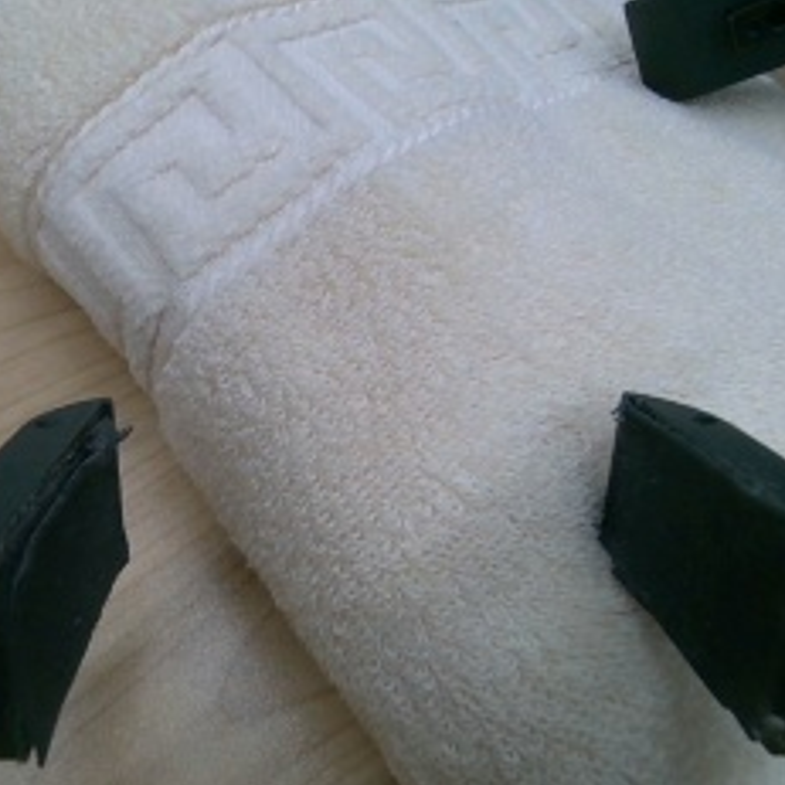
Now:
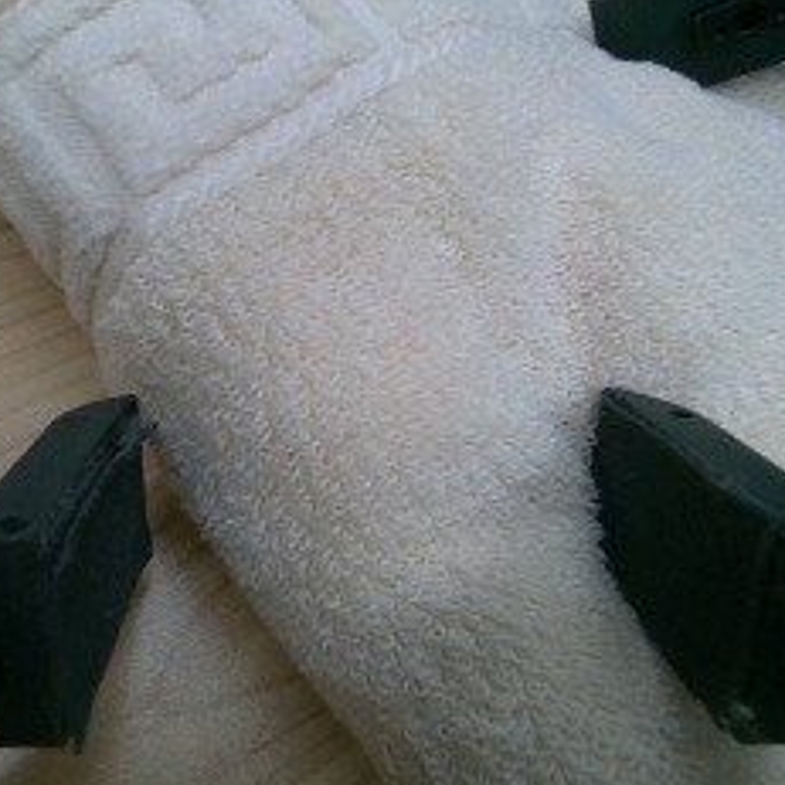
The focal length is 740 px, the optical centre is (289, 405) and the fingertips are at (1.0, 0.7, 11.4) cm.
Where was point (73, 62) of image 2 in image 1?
[125, 175]
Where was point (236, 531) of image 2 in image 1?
[268, 562]
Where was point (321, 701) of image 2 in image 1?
[349, 710]
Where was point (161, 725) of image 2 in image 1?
[225, 730]
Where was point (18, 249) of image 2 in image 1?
[87, 326]
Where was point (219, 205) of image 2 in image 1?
[244, 281]
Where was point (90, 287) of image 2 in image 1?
[147, 356]
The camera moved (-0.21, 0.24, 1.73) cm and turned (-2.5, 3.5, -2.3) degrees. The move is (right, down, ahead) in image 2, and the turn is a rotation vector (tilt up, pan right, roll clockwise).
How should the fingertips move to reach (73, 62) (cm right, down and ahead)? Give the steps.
Match in image 1: (125, 175)
Lens distortion: small
With the camera's turn undone = (125, 175) rotated by (2.5, -3.5, 2.3) degrees = (84, 128)
Parallax in y = 128 − 62 = 66 px
Pixels from centre = 128 − 405 = -277 px
Depth = (focal length × move down − pixels from centre × move ahead) / parallax = (740 × 0.24 − (-277) × 1.73) / 66 = (177.6 − (-479.21)) / 66 = 656.81 / 66 = 10.0 cm
Right of the camera = (x − centre x) × depth / focal length = (73 − 289) × 10.0 / 740 = -2.9 cm
Down from the camera = (y − centre y) × depth / focal length = (62 − 405) × 10.0 / 740 = -4.6 cm
Offset = (right, down, depth) − fingertips = (-2.9, -4.6, 10.0) − (1.0, 0.7, 11.4) = (-3.9, -5.3, -1.4) cm
Would the fingertips close on that exact spot? no
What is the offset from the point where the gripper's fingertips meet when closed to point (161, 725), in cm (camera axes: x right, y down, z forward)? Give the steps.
Match in image 1: (225, 730)
Lens distortion: small
With the camera's turn undone = (225, 730) rotated by (2.5, -3.5, 2.3) degrees = (168, 691)
Parallax in y = 691 − 725 = -34 px
Pixels from centre = 691 − 405 = 286 px
Depth = (focal length × move down − pixels from centre × move ahead) / parallax = (740 × 0.24 − 286 × 1.73) / (-34) = (177.6 − 494.78) / (-34) = -317.18 / (-34) = 9.3 cm
Right of the camera = (x − centre x) × depth / focal length = (161 − 289) × 9.3 / 740 = -1.6 cm
Down from the camera = (y − centre y) × depth / focal length = (725 − 405) × 9.3 / 740 = 4.0 cm
Offset = (right, down, depth) − fingertips = (-1.6, 4.0, 9.3) − (1.0, 0.7, 11.4) = (-2.6, 3.3, -2.1) cm
Would the fingertips close on that exact spot? no
